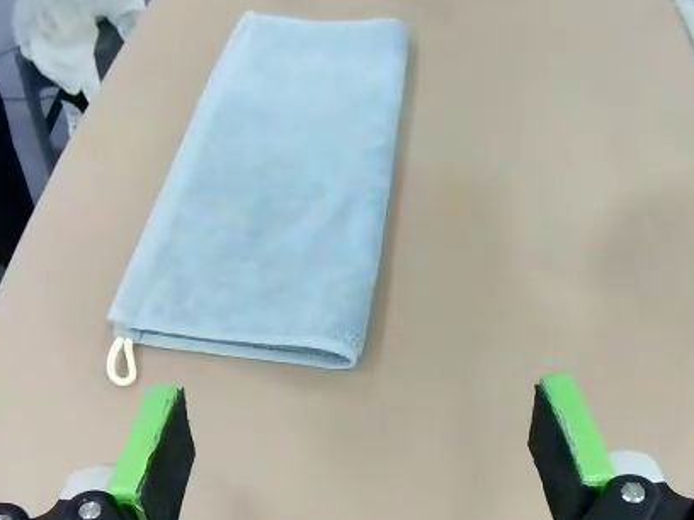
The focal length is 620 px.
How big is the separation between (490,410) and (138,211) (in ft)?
0.972

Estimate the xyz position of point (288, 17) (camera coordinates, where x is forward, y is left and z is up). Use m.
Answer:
(0.588, 0.060, 0.244)

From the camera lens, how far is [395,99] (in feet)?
1.699

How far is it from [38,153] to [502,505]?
69.57 inches

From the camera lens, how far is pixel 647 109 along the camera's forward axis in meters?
0.524

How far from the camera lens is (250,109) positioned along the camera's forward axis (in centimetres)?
51.5

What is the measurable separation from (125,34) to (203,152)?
1054 mm

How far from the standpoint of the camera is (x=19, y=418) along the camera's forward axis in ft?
1.200

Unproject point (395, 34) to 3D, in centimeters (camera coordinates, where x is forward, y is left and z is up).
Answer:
(55.9, -4.6, 21.4)

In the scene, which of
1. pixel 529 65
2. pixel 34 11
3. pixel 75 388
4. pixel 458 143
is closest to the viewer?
pixel 75 388

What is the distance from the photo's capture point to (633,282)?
42.4cm

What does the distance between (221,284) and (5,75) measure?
1958 mm

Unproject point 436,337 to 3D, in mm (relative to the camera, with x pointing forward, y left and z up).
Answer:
(403, -59, -51)

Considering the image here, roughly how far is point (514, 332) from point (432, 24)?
338 millimetres

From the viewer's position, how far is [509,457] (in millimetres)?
358

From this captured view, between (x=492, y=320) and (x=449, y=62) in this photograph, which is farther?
(x=449, y=62)

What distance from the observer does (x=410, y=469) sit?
355 mm

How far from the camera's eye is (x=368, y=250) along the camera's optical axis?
43.6cm

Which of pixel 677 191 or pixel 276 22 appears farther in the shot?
pixel 276 22

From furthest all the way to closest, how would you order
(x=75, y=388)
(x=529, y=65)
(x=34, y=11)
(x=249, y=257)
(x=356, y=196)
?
(x=34, y=11), (x=529, y=65), (x=356, y=196), (x=249, y=257), (x=75, y=388)

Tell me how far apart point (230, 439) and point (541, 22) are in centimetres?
50.4

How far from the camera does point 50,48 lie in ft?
4.132

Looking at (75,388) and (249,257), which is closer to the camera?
(75,388)
